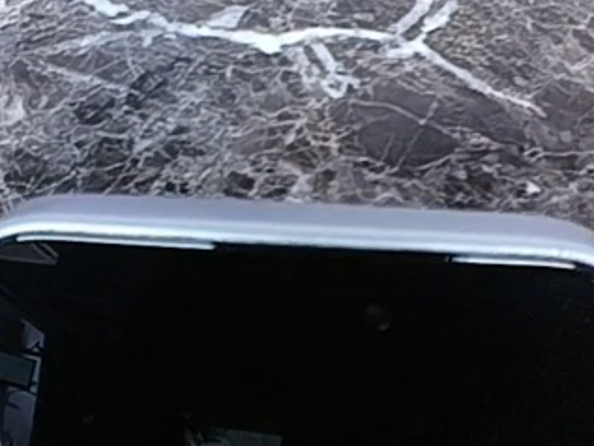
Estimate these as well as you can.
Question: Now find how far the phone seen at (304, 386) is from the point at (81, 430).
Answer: 0.028 meters.

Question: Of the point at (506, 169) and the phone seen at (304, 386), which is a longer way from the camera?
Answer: The point at (506, 169).

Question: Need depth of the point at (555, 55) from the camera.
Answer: 0.198 meters.

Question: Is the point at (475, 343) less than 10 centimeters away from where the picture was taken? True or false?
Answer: True.

